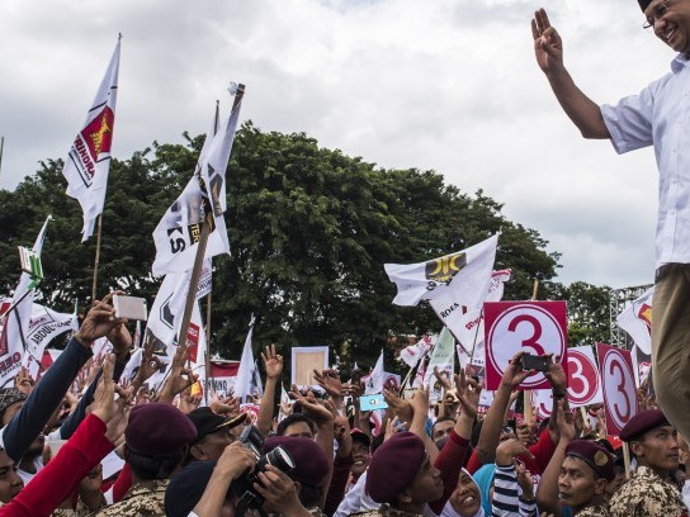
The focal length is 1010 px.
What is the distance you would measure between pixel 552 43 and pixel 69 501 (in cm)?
324

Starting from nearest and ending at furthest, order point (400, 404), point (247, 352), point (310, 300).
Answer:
point (400, 404) < point (247, 352) < point (310, 300)

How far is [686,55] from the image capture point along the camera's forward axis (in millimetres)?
3652

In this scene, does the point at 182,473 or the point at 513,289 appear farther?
the point at 513,289

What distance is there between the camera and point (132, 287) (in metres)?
39.2

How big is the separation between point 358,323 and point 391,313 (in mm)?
1323

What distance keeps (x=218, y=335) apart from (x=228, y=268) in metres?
2.46

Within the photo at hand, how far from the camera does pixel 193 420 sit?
209 inches

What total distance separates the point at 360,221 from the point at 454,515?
33078 mm

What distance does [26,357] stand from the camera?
14656mm

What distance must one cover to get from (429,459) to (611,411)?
18.7 feet

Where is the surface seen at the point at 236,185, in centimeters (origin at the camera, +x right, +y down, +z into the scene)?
(-406, -273, 3779)

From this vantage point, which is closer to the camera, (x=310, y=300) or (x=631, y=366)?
(x=631, y=366)

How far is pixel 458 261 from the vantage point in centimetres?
1357

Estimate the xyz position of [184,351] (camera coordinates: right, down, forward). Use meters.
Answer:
(-1.26, 0.73, 7.89)

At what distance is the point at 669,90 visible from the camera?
3702 mm

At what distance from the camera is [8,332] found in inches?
553

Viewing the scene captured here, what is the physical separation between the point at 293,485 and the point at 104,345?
11.1 metres

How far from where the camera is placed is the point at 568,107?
13.2 ft

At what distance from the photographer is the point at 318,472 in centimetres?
478

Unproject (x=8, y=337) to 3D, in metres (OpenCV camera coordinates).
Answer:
(-4.75, 1.12, 14.09)

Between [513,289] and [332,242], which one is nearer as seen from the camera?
[332,242]

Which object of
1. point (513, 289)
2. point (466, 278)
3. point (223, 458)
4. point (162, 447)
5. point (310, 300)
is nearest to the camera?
point (223, 458)
